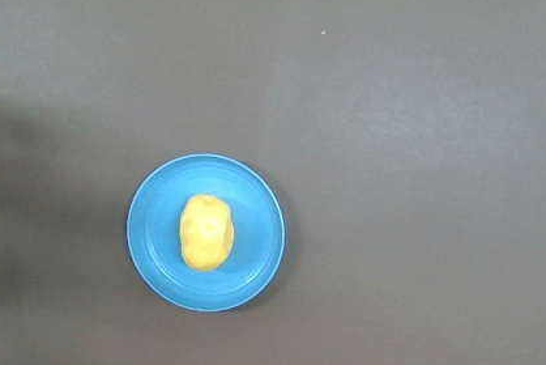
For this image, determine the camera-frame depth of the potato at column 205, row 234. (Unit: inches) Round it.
24 in

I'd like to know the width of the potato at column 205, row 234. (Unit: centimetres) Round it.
7 cm

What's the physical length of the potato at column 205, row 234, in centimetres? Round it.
9 cm

